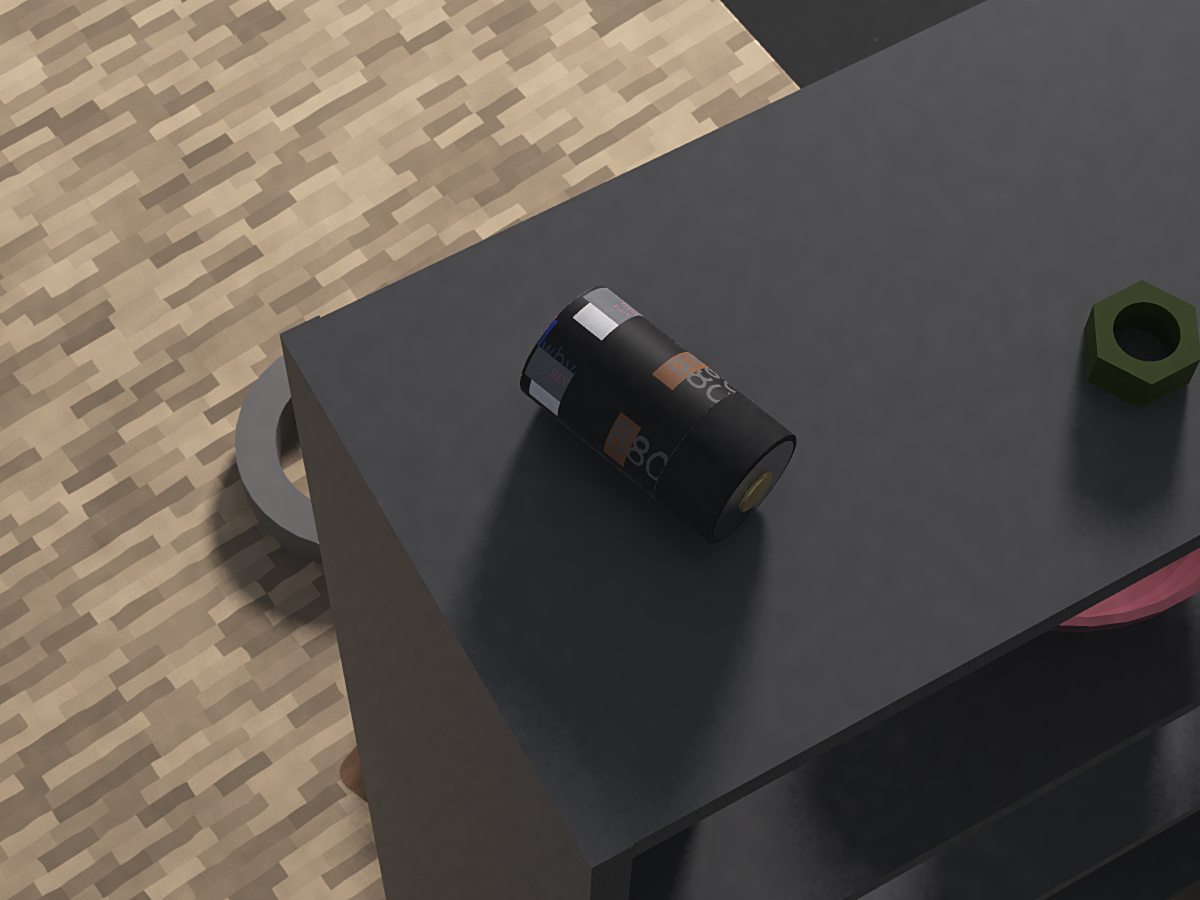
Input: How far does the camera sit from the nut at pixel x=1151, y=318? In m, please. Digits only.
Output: 0.657
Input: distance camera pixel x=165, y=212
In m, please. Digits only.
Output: 1.303
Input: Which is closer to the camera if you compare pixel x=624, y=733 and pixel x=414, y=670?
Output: pixel x=624, y=733
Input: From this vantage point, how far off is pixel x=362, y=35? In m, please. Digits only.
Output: 1.353
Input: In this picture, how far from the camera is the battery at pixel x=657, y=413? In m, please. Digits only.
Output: 0.614
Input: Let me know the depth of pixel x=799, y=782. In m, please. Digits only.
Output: 0.794
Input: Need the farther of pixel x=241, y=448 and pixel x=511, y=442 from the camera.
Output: pixel x=241, y=448
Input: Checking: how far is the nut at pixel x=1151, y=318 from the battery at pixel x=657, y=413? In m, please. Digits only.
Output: 0.135
